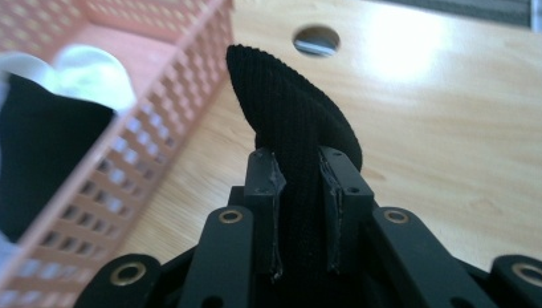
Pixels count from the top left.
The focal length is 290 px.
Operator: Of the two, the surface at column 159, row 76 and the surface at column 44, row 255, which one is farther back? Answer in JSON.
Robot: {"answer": "surface at column 159, row 76"}
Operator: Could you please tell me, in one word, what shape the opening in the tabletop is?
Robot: Round
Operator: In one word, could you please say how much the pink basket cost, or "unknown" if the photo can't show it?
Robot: Unknown
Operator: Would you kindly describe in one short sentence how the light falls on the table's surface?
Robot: A bright patch of glare reflects off the table near the top of the photo.
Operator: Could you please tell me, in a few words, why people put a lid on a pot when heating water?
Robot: To heat it faster
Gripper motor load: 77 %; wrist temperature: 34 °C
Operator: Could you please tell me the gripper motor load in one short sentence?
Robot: The gripper motor load is 77 %.
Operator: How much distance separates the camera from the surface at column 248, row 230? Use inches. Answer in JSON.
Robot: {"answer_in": 2.6}
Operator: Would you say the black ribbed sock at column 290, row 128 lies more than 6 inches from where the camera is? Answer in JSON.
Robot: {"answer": false}
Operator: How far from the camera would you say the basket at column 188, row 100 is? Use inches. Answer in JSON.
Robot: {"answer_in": 8.9}
